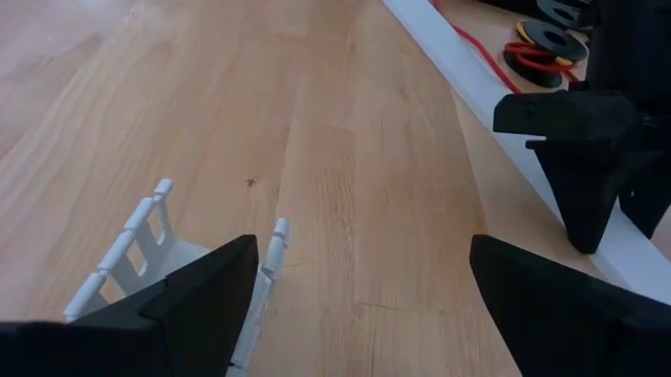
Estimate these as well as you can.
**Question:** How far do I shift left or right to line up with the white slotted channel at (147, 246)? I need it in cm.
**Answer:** Something like 8.4cm to the left.

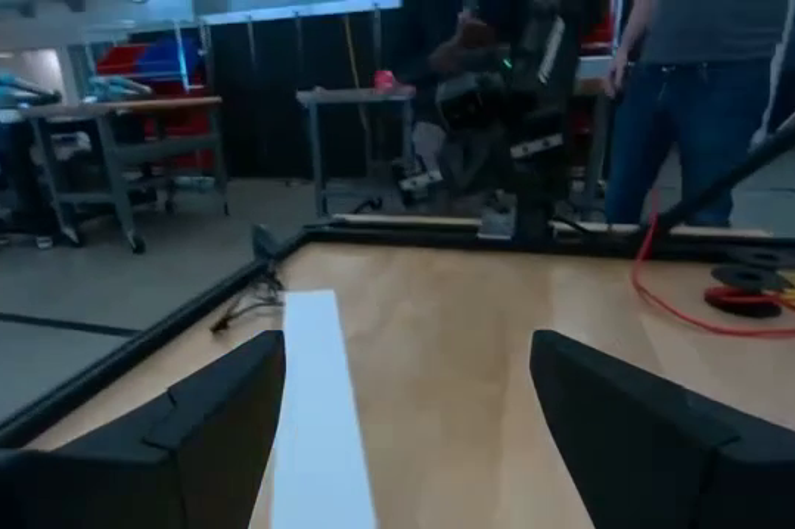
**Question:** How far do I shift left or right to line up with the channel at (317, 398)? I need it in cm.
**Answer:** Something like 4.6cm to the left.

